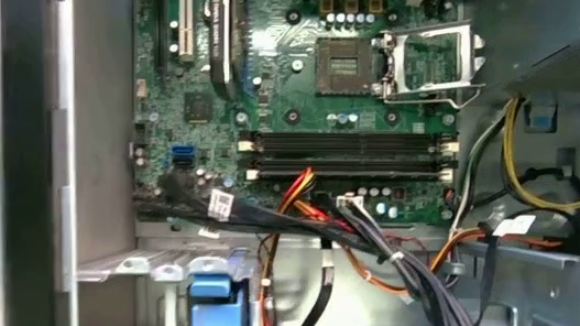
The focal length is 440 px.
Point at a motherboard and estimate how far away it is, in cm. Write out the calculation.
Position in the image: (278, 67)
Edge pixels: (135, 91), (464, 91)
Span in pixels = 464 − 135 = 329 px
Physical span ≈ 24.1 cm
Depth = focal length × physical span ÷ span in pixels = 440 × 24.1 ÷ 329 = 32.2 cm
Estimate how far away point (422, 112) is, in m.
0.33
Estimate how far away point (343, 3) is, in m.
0.33
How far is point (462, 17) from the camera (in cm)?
32.5
